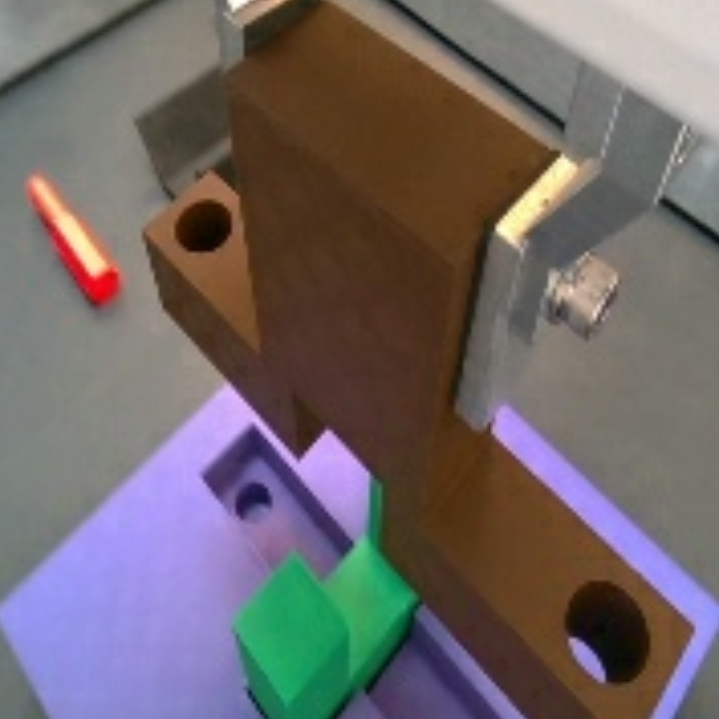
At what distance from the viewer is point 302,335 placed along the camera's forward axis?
0.563 ft

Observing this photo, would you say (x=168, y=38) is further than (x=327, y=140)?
Yes

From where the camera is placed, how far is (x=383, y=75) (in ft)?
0.47

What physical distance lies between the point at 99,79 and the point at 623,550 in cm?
49.3

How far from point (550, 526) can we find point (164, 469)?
0.20m

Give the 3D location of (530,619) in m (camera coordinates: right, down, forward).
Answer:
(0.044, 0.050, 0.163)

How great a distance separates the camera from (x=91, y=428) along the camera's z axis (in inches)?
14.92

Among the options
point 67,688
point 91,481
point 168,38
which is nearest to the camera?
point 67,688

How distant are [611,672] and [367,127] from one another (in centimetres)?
13.8

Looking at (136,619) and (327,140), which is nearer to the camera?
(327,140)

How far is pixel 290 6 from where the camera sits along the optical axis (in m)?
0.15

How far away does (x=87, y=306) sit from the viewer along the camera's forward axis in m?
0.42

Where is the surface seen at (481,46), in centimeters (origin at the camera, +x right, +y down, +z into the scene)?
(10.4, -20.0, 55.8)

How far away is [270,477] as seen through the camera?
0.33 m

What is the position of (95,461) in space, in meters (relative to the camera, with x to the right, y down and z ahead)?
(-0.157, 0.045, 0.369)

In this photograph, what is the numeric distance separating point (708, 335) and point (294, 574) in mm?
330

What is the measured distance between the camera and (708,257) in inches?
18.13

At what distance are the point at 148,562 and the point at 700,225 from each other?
420mm

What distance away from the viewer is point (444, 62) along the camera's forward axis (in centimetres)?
56.5

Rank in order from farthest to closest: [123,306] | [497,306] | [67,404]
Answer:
[123,306], [67,404], [497,306]

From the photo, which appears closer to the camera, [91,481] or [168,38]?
[91,481]

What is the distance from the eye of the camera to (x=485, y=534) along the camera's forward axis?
0.571 ft

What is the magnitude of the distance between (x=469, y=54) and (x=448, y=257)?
499mm
